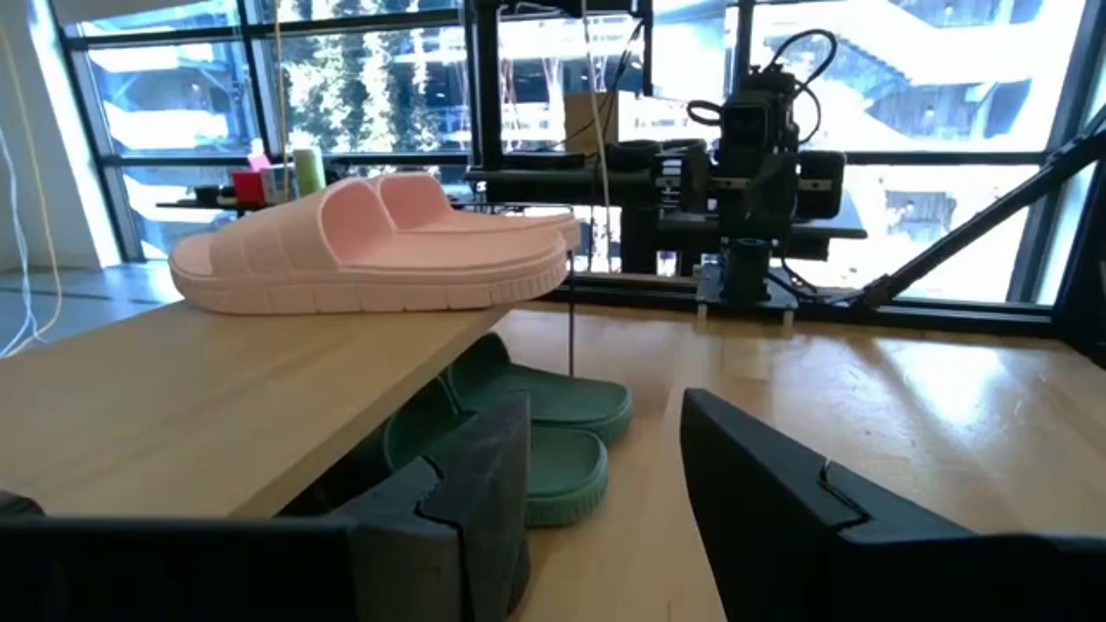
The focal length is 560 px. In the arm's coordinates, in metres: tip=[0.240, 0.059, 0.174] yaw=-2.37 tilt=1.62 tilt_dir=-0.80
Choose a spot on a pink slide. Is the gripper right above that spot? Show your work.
Pink slide: pixel (317, 256)
Going straight down, the gripper lands: below the picture
Offset right in the picture ≈ -0.136 m
Offset up in the picture ≈ 0.187 m
Picture right, in the arm's axes = (cos(yaw), sin(yaw)) = (cos(-2.37), sin(-2.37)) = (-0.717, -0.697)
Picture up, in the arm's axes = (-sin(yaw), cos(yaw)) = (0.697, -0.717)
Move = offset right * picture right + offset up * picture up = -0.136 * (-0.717, -0.697) + 0.187 * (0.697, -0.717) = (0.228, -0.039) m
New position = tip + move = (0.240, 0.059) + (0.228, -0.039) = (0.468, 0.020) m
Length of the move = sqrt(0.228^2 + (-0.039)^2) = 0.231 m
Lined up (within 0.02 m)? 0.231 >= 0.02, so no
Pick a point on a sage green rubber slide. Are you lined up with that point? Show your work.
Sage green rubber slide: pixel (584, 405)
Going straight down, the gripper lands: below the picture
Offset right in the picture ≈ 0.010 m
Offset up in the picture ≈ 0.308 m
Picture right, in the arm's axes = (cos(yaw), sin(yaw)) = (cos(-2.37), sin(-2.37)) = (-0.717, -0.697)
Picture up, in the arm's axes = (-sin(yaw), cos(yaw)) = (0.697, -0.717)
Move = offset right * picture right + offset up * picture up = 0.010 * (-0.717, -0.697) + 0.308 * (0.697, -0.717) = (0.208, -0.228) m
New position = tip + move = (0.240, 0.059) + (0.208, -0.228) = (0.448, -0.169) m
Length of the move = sqrt(0.208^2 + (-0.228)^2) = 0.309 m
Lined up (within 0.02 m)? 0.309 >= 0.02, so no
